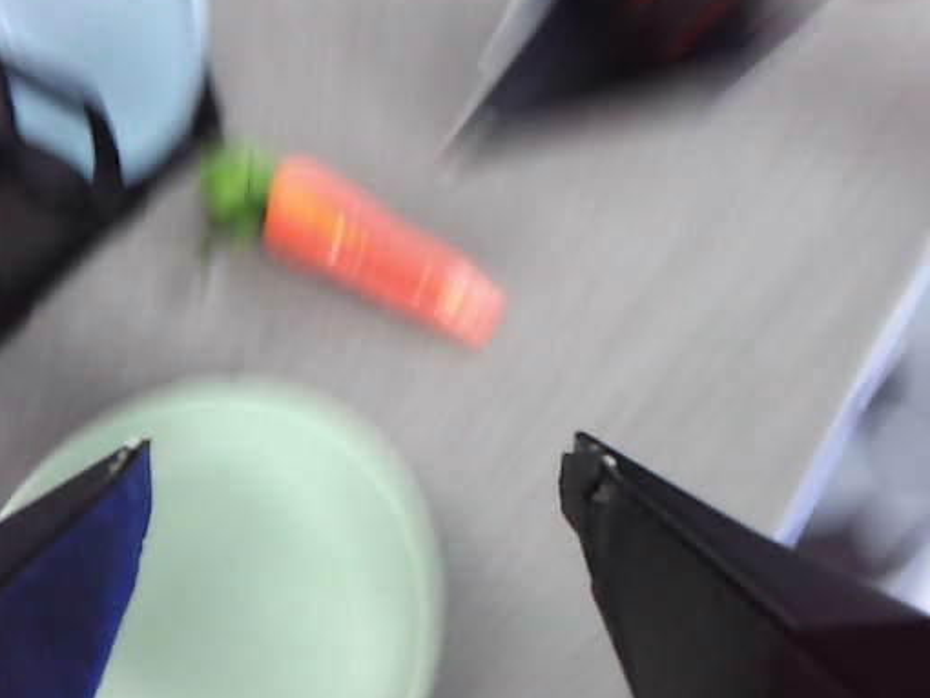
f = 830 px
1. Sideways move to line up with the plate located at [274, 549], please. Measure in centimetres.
Best guess: 3.9 cm left.
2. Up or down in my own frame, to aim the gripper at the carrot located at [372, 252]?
Move the gripper down.
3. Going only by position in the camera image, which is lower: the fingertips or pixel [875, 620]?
Pixel [875, 620] is lower in the camera image.
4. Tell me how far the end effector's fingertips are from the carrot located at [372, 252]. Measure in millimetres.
About 317 mm.
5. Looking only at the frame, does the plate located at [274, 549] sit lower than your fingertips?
Yes.
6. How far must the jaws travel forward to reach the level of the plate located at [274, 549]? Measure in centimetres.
Approx. 19.7 cm.
